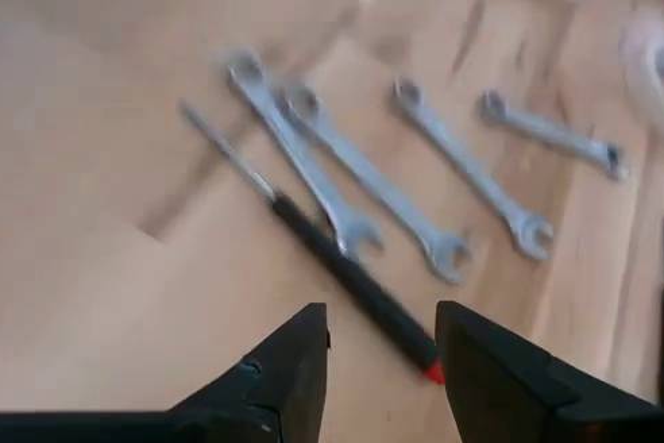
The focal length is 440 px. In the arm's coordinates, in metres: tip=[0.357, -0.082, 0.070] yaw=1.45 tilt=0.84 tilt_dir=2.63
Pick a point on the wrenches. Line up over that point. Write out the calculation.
Wrenches: at (363, 170)
Spot straight below the gripper: (292, 366)
Gap right in the image ≈ 0.030 m
Gap up in the image ≈ 0.097 m
Image right, in the arm's axes = (cos(yaw), sin(yaw)) = (cos(1.45), sin(1.45)) = (0.121, 0.993)
Image up, in the arm's axes = (-sin(yaw), cos(yaw)) = (-0.993, 0.121)
Move = gap right · image right + gap up · image up = 0.030 · (0.121, 0.993) + 0.097 · (-0.993, 0.121) = (-0.093, 0.042) m
New position = tip + move = (0.357, -0.082) + (-0.093, 0.042) = (0.264, -0.040) m
Distance to move = √((-0.093)² + 0.042²) = 0.102 m
Lined up already (within 0.02 m)? 0.102 ≥ 0.02, so no
